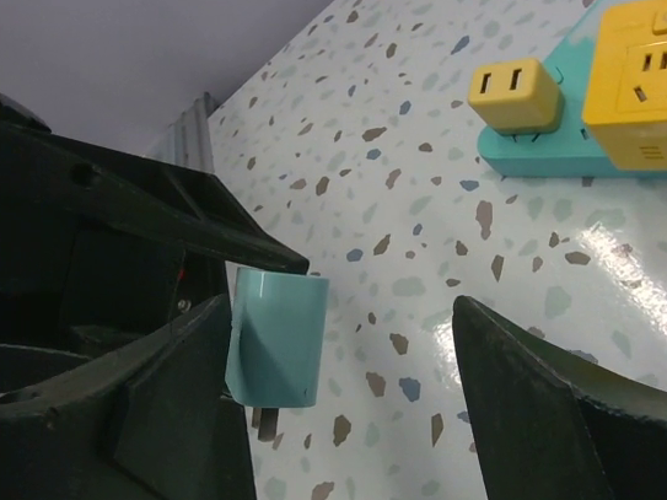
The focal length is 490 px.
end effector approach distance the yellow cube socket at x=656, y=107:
88 mm
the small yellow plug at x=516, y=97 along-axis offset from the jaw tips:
146 mm
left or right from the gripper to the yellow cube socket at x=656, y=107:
right
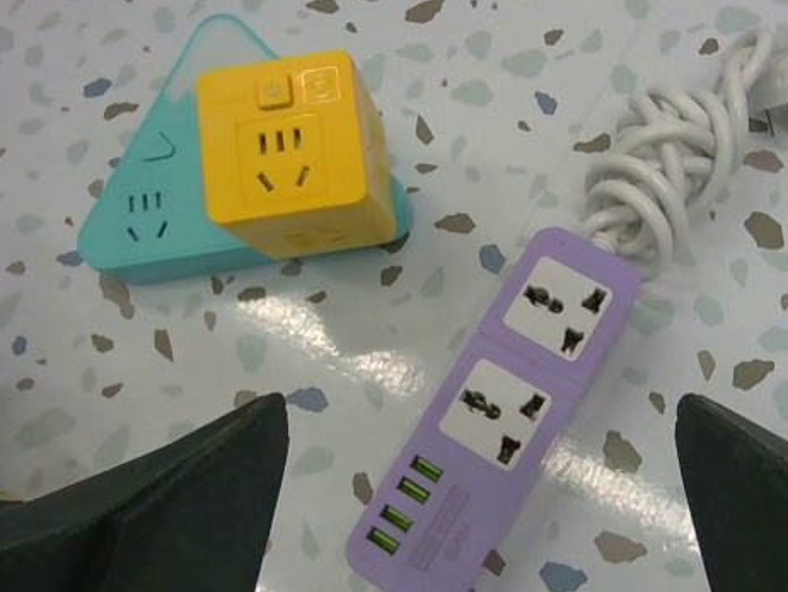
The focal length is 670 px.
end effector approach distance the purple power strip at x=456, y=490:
34 mm
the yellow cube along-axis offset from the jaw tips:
125 mm
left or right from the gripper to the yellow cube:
left
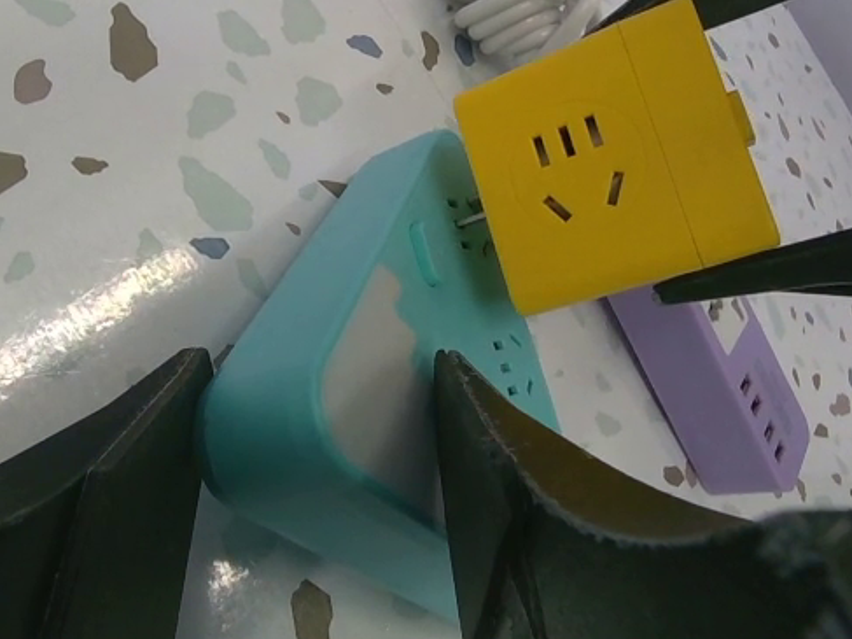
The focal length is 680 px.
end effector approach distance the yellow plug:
32 mm
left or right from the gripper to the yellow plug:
right
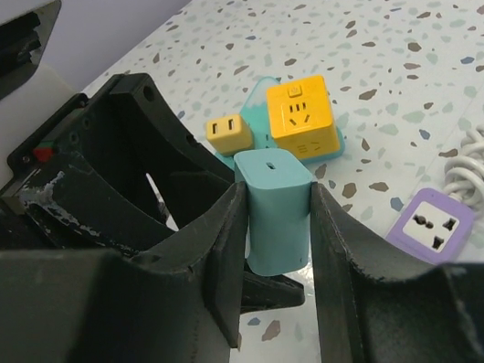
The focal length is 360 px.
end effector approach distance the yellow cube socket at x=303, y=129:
143 mm
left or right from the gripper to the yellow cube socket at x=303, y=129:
right
